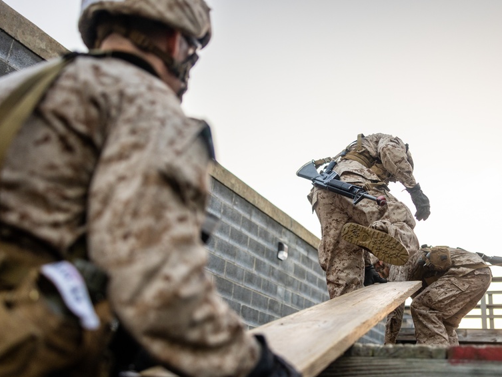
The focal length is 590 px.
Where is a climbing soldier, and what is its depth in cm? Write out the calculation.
Pixel: (368, 215)
Edge pixels: (349, 291), (387, 135)
Span in pixels = sqrt((387 - 349)^2 + (291 - 135)^2) = 161 px
Actual span: about 63.4 cm
Distance = focal length * actual span / span in pixels = 590 * 63.4 / 161 = 232.3 cm
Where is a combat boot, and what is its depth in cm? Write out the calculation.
Pixel: (376, 243)
Edge pixels: (343, 227), (407, 258)
Span in pixels = sqrt((407 - 343)^2 + (258 - 227)^2) = 71 px
Actual span: about 25.6 cm
Distance = focal length * actual span / span in pixels = 590 * 25.6 / 71 = 212.7 cm
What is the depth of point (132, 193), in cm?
87.8
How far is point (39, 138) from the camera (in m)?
0.909
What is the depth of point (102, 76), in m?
0.966
